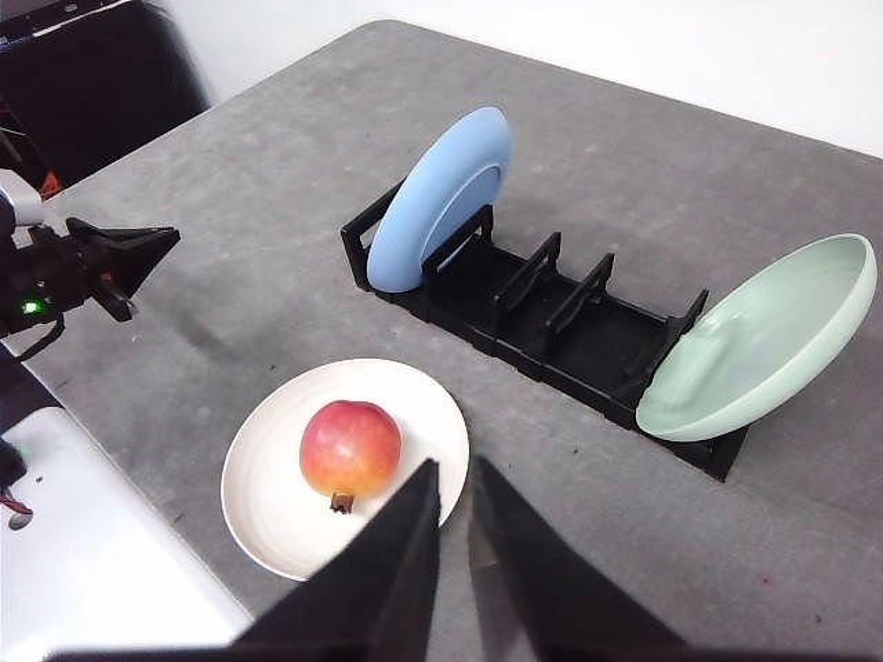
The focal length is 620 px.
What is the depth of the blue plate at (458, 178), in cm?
54.5
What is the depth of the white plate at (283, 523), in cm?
48.9
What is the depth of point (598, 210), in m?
0.70
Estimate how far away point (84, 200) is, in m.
0.81
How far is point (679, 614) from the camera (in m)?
0.43
